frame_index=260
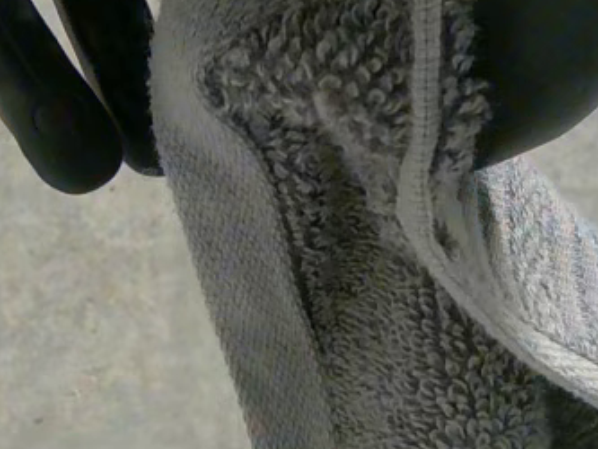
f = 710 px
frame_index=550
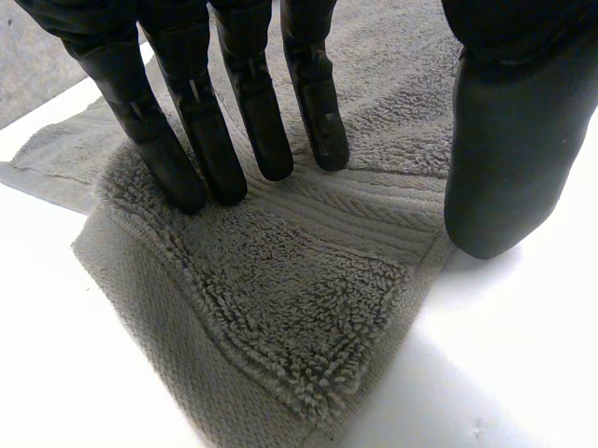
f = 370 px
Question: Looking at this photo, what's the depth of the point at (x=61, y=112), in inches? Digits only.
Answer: 19.3

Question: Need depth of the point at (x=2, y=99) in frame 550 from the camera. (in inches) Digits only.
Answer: 20.2

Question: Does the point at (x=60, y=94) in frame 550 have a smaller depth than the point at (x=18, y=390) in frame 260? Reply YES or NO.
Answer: YES

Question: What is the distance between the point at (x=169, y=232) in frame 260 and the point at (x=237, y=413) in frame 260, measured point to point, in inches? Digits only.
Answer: 8.0

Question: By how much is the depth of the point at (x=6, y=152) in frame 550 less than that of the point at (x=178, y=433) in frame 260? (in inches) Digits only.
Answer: 10.9

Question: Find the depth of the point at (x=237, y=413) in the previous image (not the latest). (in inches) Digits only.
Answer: 29.3

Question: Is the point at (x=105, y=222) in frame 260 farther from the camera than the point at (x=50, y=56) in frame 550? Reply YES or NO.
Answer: YES

